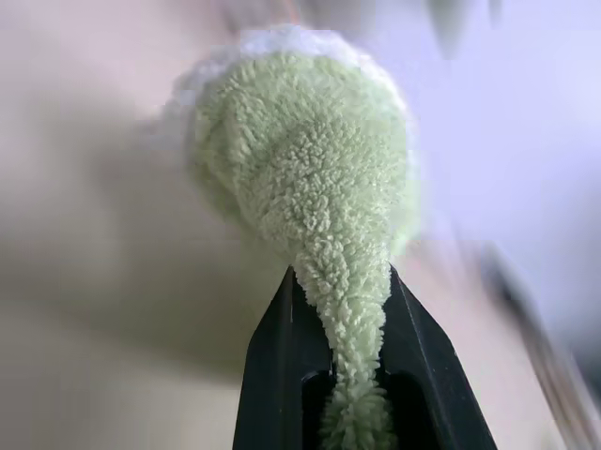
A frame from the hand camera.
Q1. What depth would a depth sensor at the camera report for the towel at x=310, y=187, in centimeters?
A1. 7.4 cm

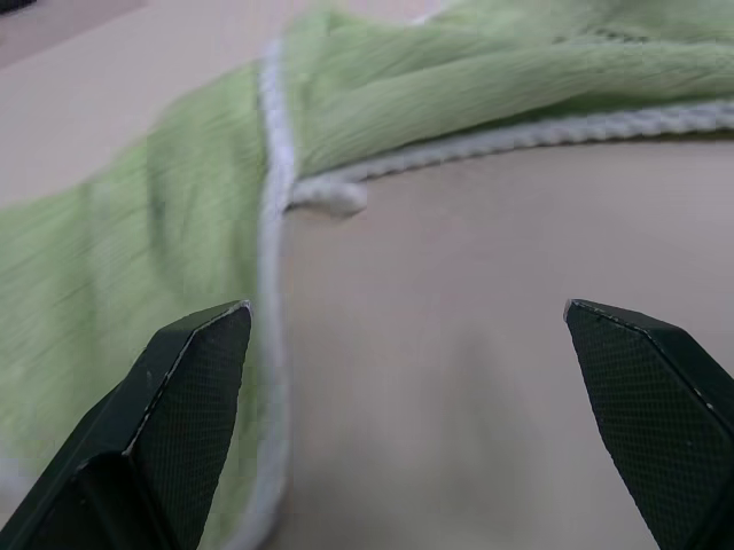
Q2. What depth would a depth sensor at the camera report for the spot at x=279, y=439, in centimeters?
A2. 12.5 cm

